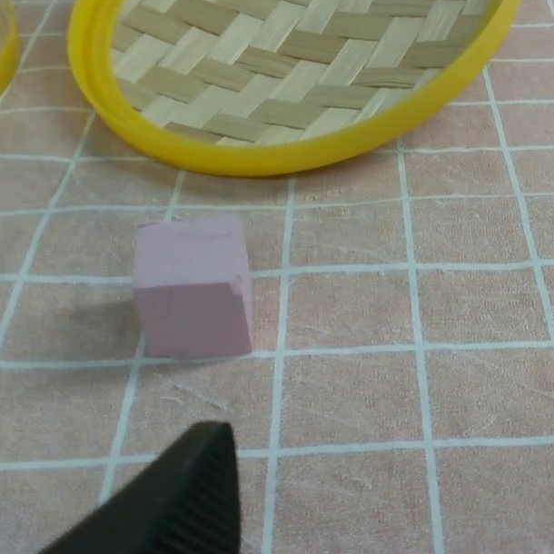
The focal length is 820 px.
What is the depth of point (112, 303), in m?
0.28
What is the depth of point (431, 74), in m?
0.33
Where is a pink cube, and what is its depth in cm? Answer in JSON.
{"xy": [192, 287], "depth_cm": 23.8}
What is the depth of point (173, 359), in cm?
26.1
